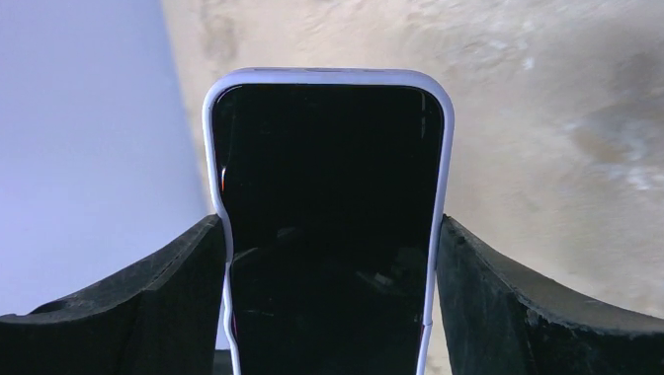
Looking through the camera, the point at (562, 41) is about 17.1 cm away.
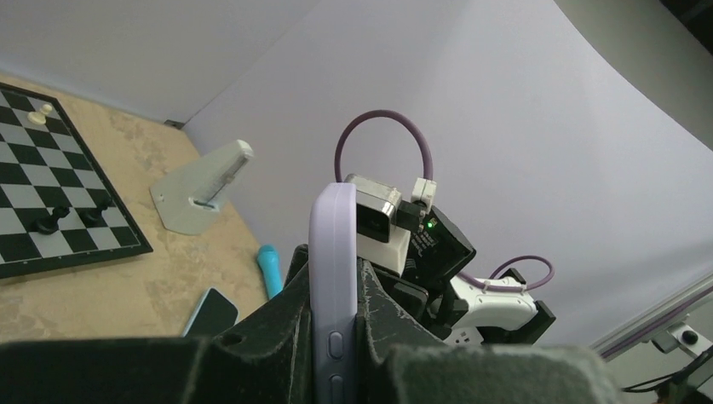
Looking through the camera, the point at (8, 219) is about 41.4 cm away.
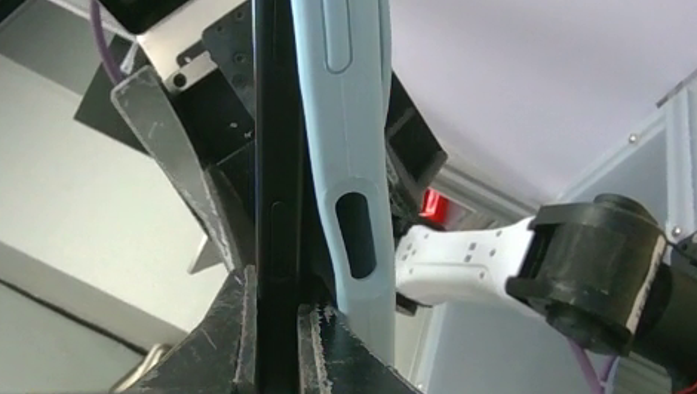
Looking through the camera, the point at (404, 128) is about 25.8 cm away.
